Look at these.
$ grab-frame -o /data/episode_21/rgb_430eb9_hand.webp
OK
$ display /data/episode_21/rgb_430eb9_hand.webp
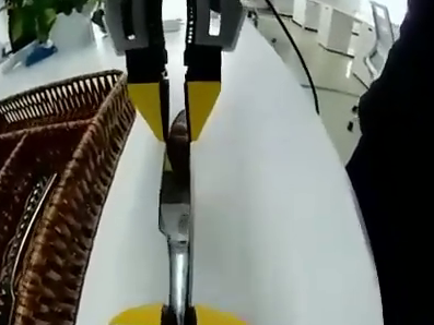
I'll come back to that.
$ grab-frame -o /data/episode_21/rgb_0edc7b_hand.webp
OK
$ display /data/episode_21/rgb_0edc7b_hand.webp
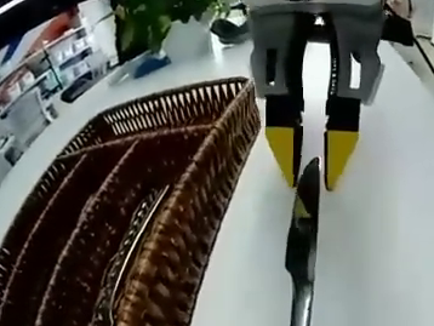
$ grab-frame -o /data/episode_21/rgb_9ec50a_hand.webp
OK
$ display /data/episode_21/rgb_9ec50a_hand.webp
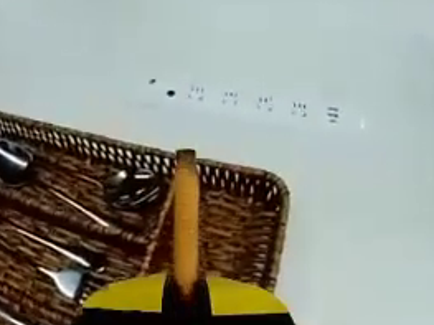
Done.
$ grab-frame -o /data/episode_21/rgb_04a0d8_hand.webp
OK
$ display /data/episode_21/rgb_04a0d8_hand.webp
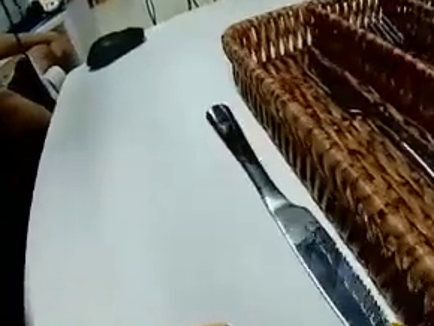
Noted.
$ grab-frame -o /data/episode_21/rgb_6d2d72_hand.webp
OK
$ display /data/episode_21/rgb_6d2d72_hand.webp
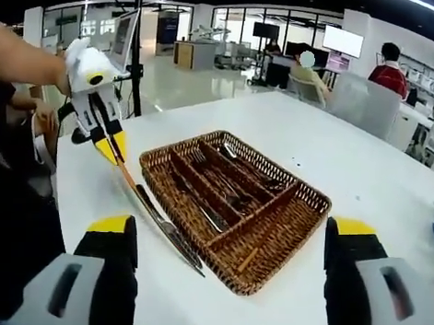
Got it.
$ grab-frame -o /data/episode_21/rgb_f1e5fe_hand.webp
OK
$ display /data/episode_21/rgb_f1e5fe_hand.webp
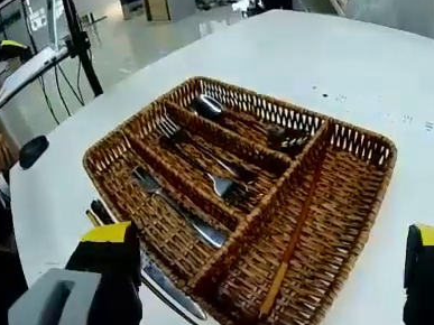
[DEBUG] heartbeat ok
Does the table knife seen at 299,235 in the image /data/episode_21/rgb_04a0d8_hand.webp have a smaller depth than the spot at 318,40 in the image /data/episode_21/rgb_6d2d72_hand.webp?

Yes.

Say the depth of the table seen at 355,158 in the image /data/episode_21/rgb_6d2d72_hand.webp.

58.2 cm.

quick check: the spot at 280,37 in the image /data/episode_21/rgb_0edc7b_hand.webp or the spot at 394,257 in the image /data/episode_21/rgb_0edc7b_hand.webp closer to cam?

The spot at 394,257 in the image /data/episode_21/rgb_0edc7b_hand.webp.

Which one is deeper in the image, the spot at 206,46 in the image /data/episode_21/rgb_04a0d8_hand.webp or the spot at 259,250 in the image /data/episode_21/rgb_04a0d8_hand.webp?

The spot at 206,46 in the image /data/episode_21/rgb_04a0d8_hand.webp.

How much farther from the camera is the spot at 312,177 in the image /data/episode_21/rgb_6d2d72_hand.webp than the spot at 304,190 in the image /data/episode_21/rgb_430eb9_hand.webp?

30.8 cm.

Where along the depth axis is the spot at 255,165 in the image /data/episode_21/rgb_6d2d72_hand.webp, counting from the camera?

48.2 cm.

